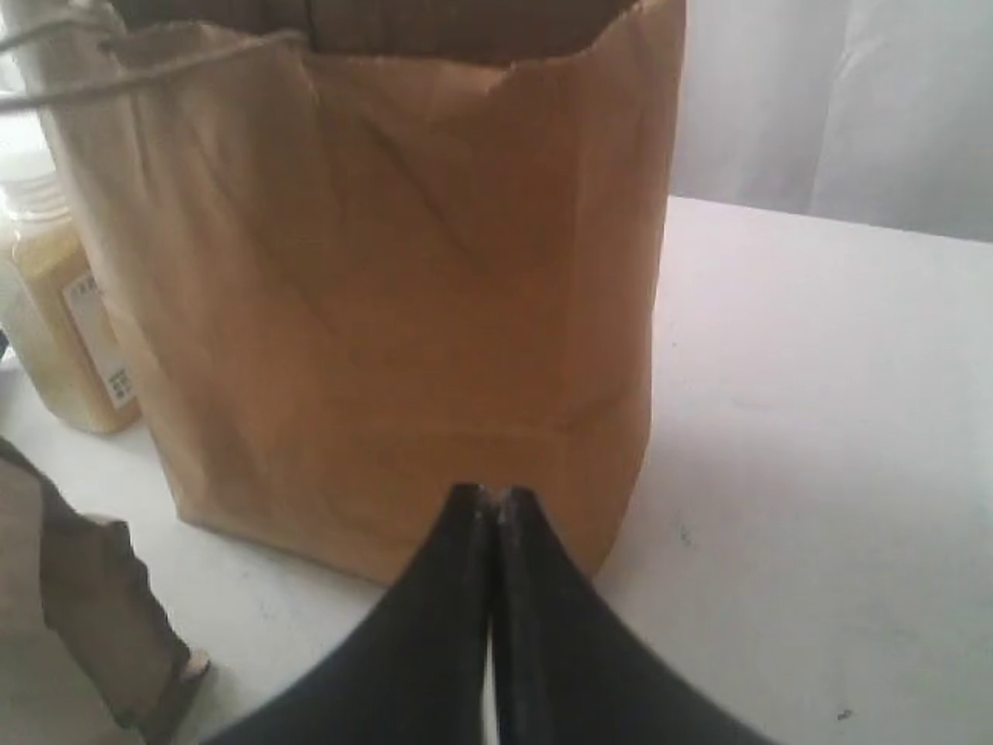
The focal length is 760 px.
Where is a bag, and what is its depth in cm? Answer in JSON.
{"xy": [374, 297], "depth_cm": 23.7}
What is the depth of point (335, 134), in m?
0.204
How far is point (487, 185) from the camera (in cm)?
20.2
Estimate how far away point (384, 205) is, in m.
0.214
